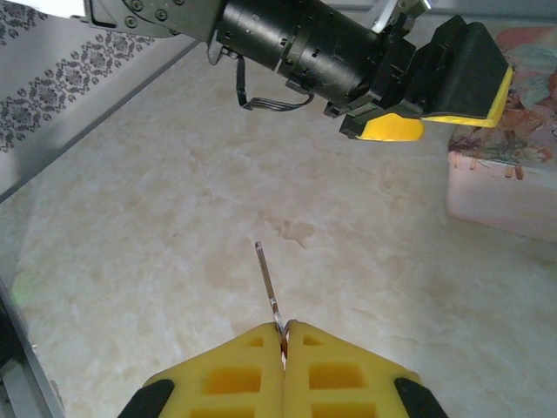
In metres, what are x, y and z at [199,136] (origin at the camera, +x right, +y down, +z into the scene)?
(-0.123, -0.119, 0.535)

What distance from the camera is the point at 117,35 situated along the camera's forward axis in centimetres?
69.9

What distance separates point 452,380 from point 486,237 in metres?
0.129

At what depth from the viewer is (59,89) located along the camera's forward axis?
663mm

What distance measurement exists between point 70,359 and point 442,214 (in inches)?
16.15

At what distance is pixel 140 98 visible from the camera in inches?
26.72

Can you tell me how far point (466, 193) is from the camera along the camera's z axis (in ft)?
0.944

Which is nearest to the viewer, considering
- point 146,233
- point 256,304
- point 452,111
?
point 452,111

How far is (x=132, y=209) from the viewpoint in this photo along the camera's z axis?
0.478 meters

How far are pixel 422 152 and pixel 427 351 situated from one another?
214 mm

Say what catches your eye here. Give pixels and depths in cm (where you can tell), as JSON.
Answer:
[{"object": "table", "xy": [175, 219], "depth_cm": 43.9}, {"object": "key", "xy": [268, 288]}]

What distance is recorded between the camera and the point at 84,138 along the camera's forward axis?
2.137 ft

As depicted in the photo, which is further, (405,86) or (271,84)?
(271,84)

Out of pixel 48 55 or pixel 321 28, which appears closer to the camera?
pixel 321 28

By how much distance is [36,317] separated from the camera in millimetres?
411

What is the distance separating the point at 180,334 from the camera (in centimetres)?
33.8

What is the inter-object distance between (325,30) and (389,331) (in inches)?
9.05

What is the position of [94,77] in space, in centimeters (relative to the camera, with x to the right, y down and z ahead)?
(-37.9, -27.9, 69.8)
